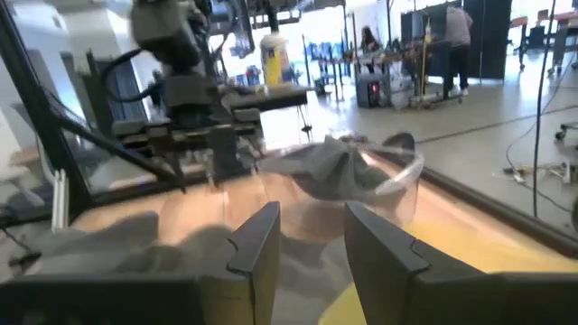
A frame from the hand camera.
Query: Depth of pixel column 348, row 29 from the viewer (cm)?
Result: About 463.9 cm
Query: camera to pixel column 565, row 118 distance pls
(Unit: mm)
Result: About 3121 mm
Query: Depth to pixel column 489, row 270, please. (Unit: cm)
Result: About 29.0 cm
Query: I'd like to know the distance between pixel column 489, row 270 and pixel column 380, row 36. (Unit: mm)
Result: About 5010 mm
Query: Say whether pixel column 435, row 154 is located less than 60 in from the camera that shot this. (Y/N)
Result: N
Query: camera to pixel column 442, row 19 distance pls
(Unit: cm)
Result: About 420.9 cm
